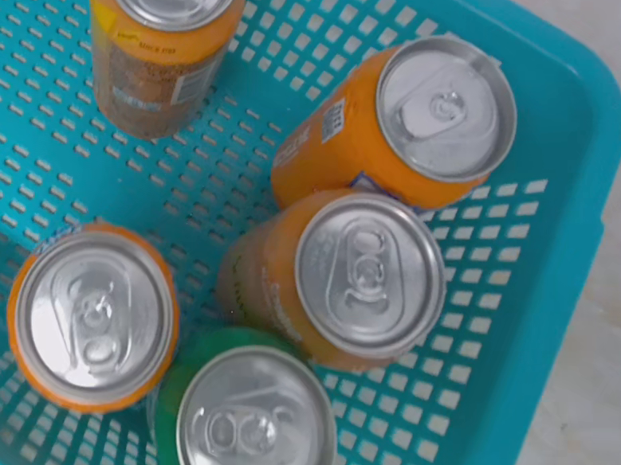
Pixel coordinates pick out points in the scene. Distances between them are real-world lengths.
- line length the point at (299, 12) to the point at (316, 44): 18 millimetres
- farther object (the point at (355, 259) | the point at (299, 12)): the point at (299, 12)
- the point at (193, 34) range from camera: 203 millimetres
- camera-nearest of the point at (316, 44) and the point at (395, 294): the point at (395, 294)
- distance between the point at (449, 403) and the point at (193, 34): 179 millimetres
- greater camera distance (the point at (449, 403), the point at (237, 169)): the point at (237, 169)
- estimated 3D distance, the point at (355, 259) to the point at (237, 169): 128 millimetres
